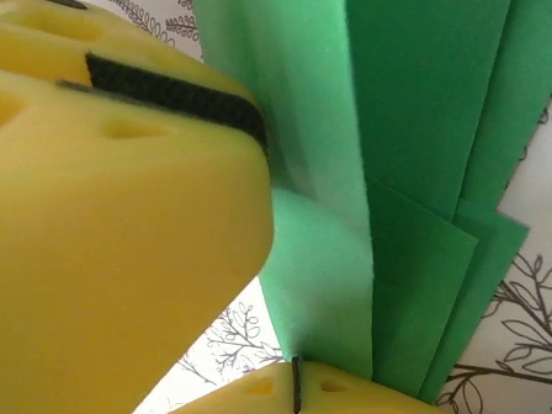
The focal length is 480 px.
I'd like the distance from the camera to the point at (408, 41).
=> Roughly 6.1 centimeters from the viewpoint.
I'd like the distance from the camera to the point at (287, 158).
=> Roughly 7.1 centimeters from the viewpoint.
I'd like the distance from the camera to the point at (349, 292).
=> Roughly 7.4 centimeters from the viewpoint.
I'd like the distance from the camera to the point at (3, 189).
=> Roughly 3.1 centimeters from the viewpoint.
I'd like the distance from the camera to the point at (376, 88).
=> Roughly 6.4 centimeters from the viewpoint.
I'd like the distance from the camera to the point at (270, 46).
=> Roughly 6.5 centimeters from the viewpoint.
